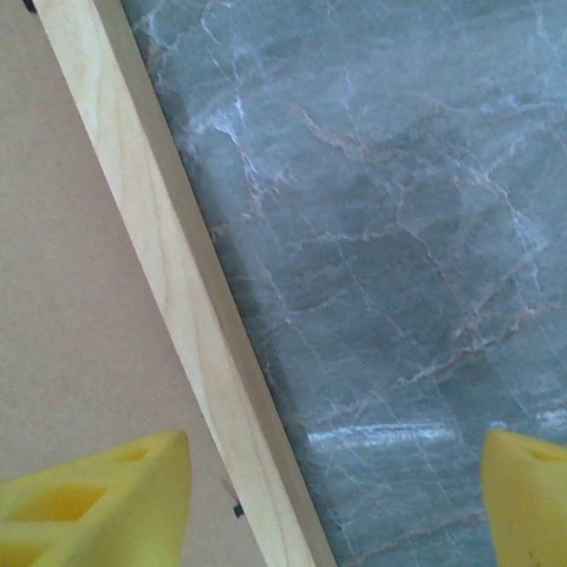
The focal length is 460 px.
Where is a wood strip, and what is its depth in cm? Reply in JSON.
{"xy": [90, 36], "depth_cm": 11.0}
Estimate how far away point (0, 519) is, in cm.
6.1
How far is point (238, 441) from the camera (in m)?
0.129
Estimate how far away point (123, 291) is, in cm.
14.1
